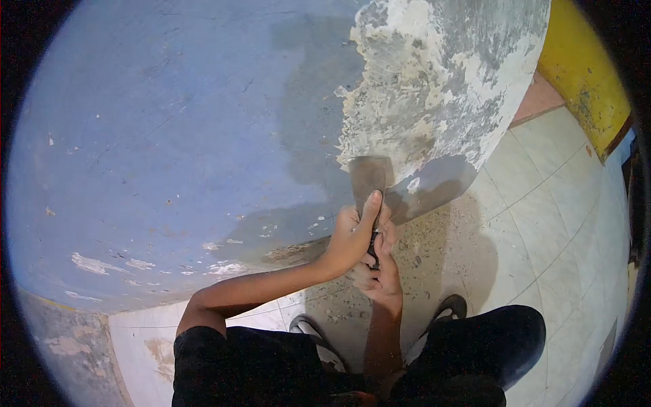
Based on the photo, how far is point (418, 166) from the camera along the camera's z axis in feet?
1.103

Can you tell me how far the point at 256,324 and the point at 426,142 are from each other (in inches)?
30.43

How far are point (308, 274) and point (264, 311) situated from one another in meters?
0.517

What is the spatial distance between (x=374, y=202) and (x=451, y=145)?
0.185 metres

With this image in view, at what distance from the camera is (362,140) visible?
23.6 centimetres

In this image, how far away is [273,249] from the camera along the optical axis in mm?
492

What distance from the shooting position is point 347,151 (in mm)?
246

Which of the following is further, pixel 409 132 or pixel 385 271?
pixel 385 271

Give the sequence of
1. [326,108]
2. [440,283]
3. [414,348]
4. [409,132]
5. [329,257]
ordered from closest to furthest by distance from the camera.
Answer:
[326,108] → [409,132] → [329,257] → [414,348] → [440,283]

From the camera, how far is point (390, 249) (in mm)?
275

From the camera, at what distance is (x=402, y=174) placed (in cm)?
34.8

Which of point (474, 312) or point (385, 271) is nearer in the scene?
point (385, 271)

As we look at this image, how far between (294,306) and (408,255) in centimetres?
41.7

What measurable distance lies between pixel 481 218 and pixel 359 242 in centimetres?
59.5

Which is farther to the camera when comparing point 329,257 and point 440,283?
point 440,283

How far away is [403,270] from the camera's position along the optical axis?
61.1cm

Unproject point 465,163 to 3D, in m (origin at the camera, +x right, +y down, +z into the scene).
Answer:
(0.316, -0.101, 0.393)

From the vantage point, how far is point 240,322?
26.57 inches

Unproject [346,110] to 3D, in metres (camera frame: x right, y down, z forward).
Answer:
(0.020, -0.095, 0.188)

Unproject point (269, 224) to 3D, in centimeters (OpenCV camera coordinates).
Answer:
(-10.2, 3.0, 36.2)

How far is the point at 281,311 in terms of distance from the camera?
65.8cm

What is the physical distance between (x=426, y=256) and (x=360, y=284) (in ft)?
1.317

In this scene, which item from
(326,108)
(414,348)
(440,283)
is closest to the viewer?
(326,108)
